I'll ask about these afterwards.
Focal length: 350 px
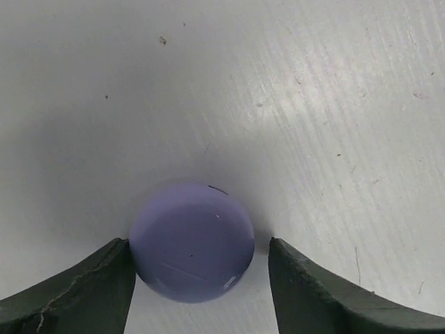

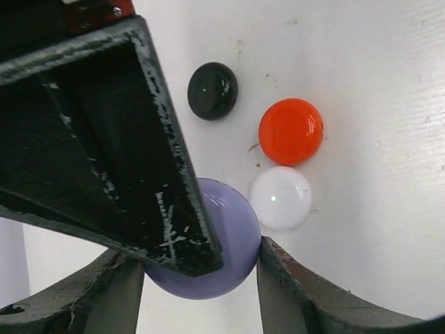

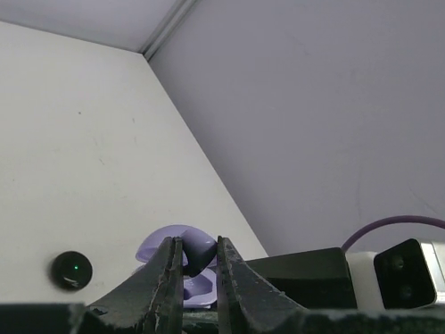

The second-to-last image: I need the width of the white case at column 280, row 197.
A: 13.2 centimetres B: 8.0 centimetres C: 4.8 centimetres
C
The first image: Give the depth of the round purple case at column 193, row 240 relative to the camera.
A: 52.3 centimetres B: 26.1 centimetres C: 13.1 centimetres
C
